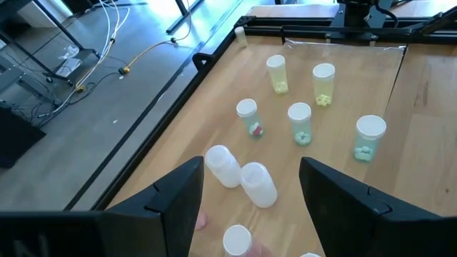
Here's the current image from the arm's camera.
gripper tip distance to the white cap at (372, 126) (inches): 7.2
depth at the white bottle at (221, 161) (inches): 10.5
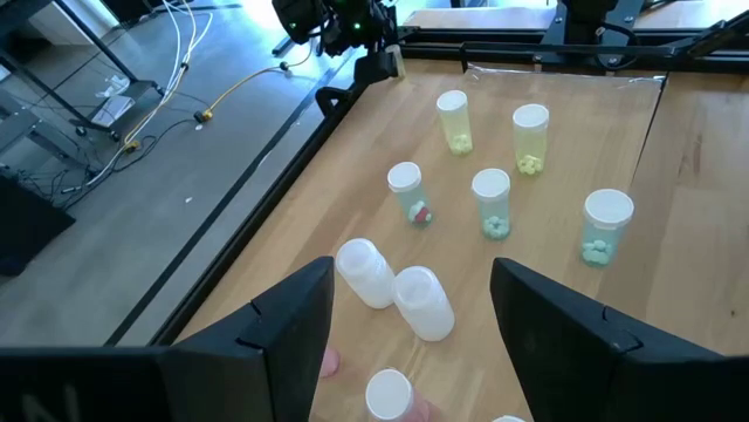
gripper tip distance to the white cap at (610, 205) (inches): 7.2
depth at the white bottle at (363, 267) (inches): 10.5
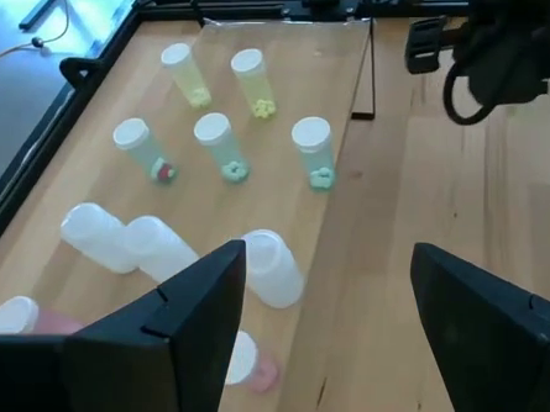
gripper tip distance to the white bottle at (90, 228) (inches): 8.5
